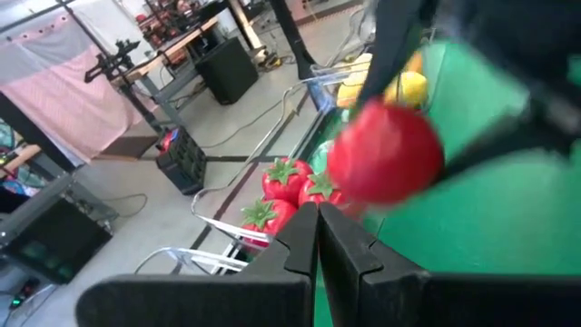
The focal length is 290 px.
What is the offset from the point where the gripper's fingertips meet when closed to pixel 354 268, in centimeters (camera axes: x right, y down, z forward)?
(0.3, 0.3, -4.6)

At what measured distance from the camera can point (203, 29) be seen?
143.60 inches

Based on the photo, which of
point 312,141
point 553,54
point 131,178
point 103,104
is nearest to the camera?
point 553,54

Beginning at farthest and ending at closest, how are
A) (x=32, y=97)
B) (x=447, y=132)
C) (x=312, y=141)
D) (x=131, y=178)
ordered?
(x=32, y=97) > (x=131, y=178) > (x=312, y=141) > (x=447, y=132)

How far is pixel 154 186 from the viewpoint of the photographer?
2.79 m

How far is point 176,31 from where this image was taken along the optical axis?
378.1 cm

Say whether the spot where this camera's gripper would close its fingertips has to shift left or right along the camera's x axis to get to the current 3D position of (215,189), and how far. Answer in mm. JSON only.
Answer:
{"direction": "left", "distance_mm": 597}

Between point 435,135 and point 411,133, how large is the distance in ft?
0.06

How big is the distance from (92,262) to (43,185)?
37.06 inches

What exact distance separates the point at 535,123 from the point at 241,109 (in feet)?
10.70

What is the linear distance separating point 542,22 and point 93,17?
181.87 inches

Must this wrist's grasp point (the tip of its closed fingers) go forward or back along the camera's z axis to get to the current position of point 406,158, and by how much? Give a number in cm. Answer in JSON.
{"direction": "forward", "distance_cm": 4.4}

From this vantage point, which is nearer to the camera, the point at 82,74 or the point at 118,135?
the point at 82,74

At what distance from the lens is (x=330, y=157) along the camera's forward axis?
0.18 meters

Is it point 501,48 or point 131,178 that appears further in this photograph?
point 131,178

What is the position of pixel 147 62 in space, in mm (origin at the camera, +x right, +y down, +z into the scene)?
(-1603, -1148, 3227)

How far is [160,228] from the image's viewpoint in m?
2.19

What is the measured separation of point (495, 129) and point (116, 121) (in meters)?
4.94

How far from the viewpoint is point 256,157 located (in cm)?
233.9

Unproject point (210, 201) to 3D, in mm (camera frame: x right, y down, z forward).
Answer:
(-608, 259, 2169)

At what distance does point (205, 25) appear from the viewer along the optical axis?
3.64 metres

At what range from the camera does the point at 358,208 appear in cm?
29.8

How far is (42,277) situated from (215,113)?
88.12 inches

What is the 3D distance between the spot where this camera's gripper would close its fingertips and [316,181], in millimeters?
199

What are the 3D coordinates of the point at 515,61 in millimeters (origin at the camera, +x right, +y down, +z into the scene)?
(104, -49, 136)

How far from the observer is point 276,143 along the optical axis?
2362mm

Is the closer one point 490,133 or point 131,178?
point 490,133
